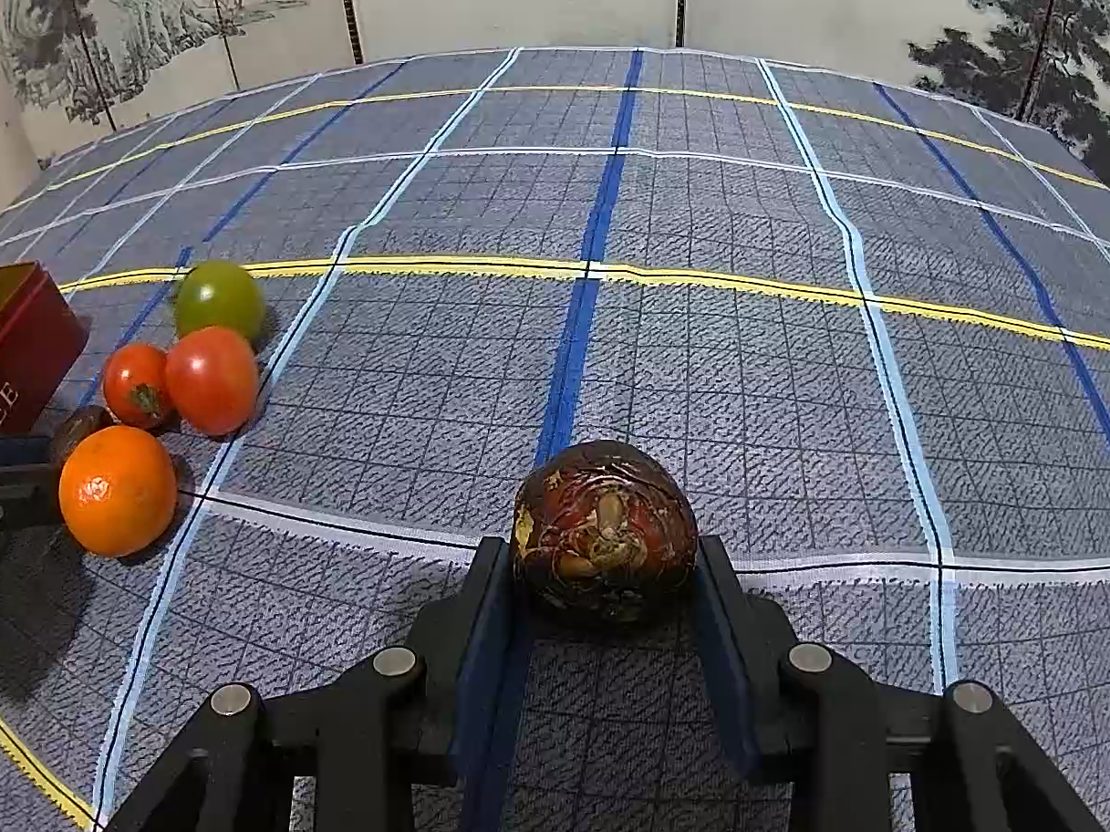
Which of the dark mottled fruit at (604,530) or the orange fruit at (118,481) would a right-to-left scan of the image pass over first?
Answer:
the dark mottled fruit
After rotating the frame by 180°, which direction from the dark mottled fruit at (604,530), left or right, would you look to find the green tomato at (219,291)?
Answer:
right
